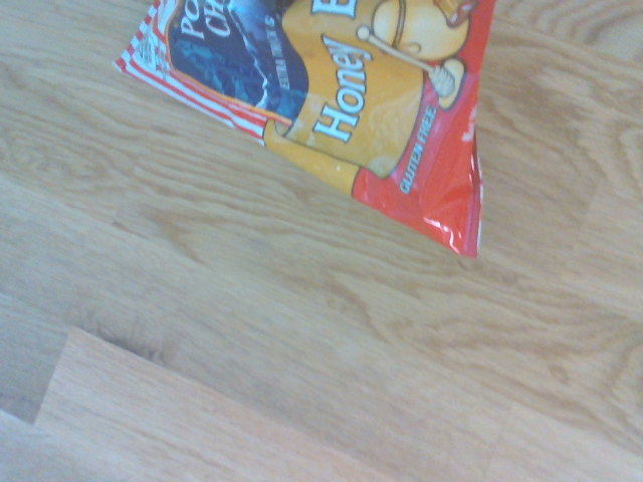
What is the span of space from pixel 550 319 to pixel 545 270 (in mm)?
21

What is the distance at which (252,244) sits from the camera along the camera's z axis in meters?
0.28

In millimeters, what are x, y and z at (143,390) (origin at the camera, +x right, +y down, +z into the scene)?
(-81, 70, 278)

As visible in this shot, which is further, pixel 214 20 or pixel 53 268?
pixel 53 268

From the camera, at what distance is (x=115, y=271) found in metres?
0.28

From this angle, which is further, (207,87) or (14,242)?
(14,242)

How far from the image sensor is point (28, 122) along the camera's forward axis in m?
0.29

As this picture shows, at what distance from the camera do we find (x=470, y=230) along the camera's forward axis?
23.4 cm

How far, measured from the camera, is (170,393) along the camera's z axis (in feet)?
0.91

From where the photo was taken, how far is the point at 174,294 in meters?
0.28

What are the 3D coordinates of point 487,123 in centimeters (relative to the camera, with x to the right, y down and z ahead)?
(7.2, -4.9, 26.8)

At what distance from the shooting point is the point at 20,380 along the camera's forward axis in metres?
0.29

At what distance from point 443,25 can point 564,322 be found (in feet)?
0.45

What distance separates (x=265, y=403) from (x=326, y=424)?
28 mm

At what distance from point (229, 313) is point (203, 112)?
9.3 cm

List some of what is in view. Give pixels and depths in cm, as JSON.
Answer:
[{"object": "bag", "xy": [342, 101], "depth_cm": 23.1}]

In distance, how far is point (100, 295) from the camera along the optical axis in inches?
11.17

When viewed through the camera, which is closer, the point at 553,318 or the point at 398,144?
the point at 398,144
